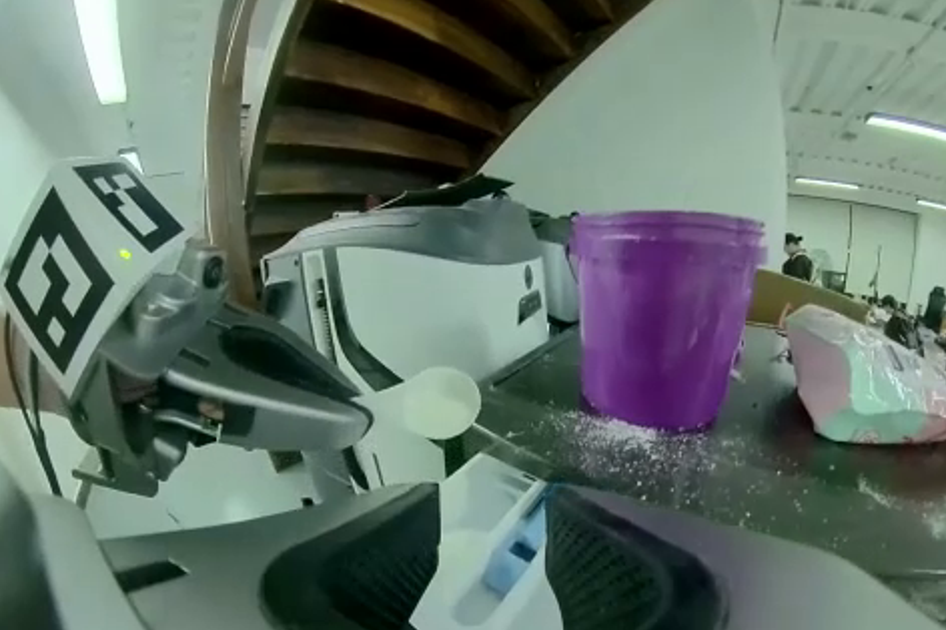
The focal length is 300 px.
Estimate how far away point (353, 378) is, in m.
0.565
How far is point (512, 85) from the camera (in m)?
1.211
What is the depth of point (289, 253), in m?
0.572
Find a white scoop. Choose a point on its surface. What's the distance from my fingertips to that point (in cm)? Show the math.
Where the fingertips would meet: pixel (472, 482), depth: about 10.7 cm
White scoop: pixel (437, 404), depth: about 18.1 cm
Ahead = object depth - fingertip depth = 18.1 - 10.7 = 7.4 cm
Right of the fingertips: about -2.6 cm
Down from the fingertips: about -1.4 cm
Straight-line distance = sqrt(ahead^2 + right^2 + down^2) = sqrt(7.4^2 + (-2.6)^2 + (-1.4)^2) = 8.0 cm
